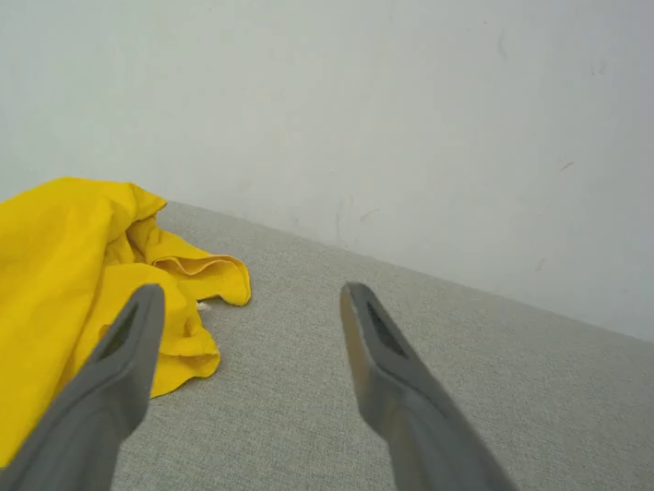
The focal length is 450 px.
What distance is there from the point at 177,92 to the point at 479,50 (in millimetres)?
383

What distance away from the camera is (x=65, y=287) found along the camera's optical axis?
27.9 cm

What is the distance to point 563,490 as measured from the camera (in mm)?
273

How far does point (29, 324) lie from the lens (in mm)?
259

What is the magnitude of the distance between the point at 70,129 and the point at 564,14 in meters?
0.668

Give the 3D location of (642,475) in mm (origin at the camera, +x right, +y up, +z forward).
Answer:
(191, -140, 300)

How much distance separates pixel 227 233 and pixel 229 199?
0.204m

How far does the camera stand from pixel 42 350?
25.0 cm

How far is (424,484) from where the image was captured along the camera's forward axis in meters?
0.065

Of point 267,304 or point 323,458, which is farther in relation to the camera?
point 267,304

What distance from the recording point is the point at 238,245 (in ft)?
1.465

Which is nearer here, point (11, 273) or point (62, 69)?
point (11, 273)

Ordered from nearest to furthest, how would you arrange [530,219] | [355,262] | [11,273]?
[11,273]
[355,262]
[530,219]

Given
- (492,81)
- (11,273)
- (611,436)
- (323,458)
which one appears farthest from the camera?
(492,81)

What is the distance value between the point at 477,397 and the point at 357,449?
10.4 cm

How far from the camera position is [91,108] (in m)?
0.636

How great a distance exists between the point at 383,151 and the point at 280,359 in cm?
36.1

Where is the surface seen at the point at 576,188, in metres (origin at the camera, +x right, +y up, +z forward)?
(0.291, 0.067, 0.574)

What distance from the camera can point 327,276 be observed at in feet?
1.413

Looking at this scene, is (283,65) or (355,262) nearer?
(355,262)

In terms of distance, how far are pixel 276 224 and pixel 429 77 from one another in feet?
0.930

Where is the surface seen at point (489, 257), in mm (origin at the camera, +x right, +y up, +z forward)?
(210, -16, 632)

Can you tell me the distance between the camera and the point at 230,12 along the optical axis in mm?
546
